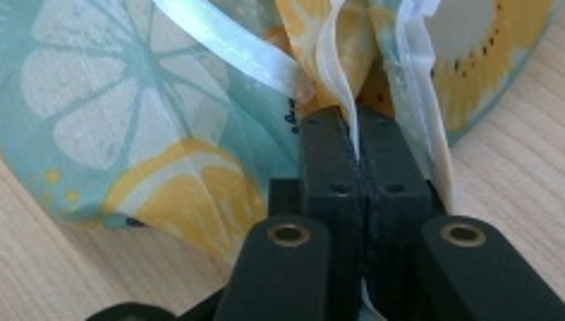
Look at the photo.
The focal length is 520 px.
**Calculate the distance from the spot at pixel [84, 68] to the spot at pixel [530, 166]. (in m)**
Approximately 0.097 metres

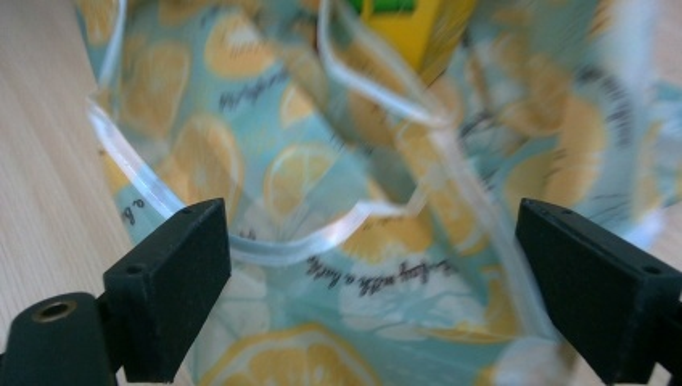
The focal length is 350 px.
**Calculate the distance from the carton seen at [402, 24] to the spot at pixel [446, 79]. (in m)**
Approximately 0.053 metres

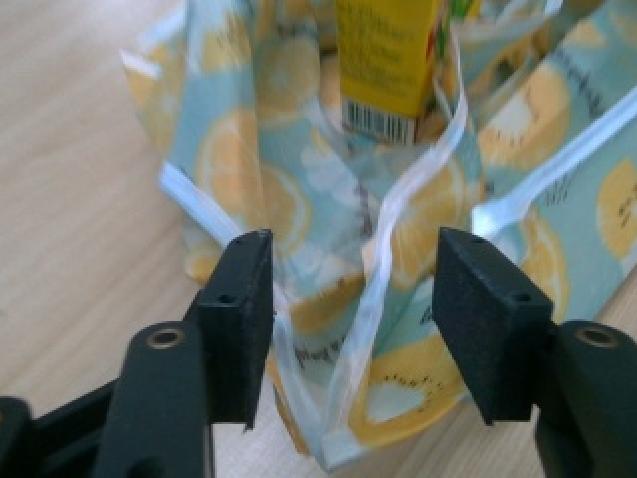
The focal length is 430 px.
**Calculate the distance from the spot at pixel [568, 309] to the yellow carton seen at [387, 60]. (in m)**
Approximately 0.120 metres

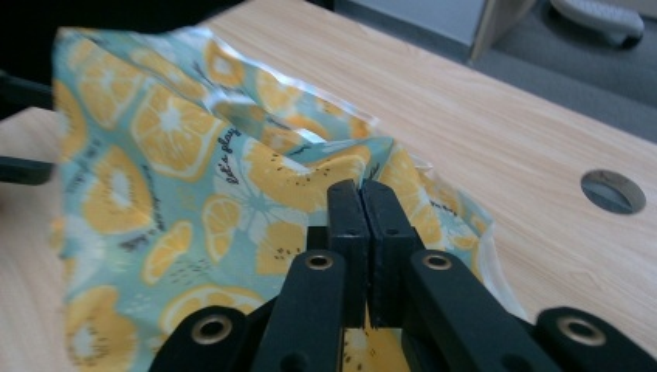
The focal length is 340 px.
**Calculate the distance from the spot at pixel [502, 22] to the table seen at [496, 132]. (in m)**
Approximately 1.350 metres

